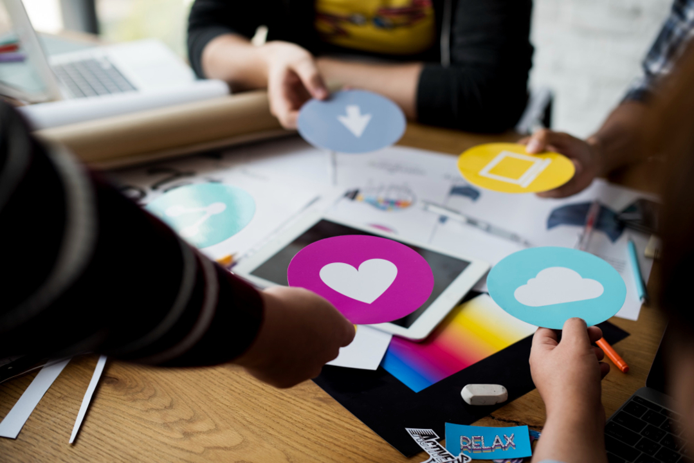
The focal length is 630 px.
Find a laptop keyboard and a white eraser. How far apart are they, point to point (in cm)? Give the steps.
Laptop keyboard: at (91, 78), depth ≈ 105.4 cm
White eraser: at (484, 394), depth ≈ 55.0 cm
Gap across the image ≈ 67.9 cm
Depth gap = 105.4 - 55.0 = 50.4 cm
Distance = √(gap across the image² + depth gap²) = √(67.9² + 50.4²) = 84.6 cm
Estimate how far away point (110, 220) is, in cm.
39.9
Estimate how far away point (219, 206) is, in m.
0.700
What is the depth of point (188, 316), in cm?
42.7
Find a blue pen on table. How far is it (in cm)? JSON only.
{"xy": [637, 272], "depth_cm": 67.6}
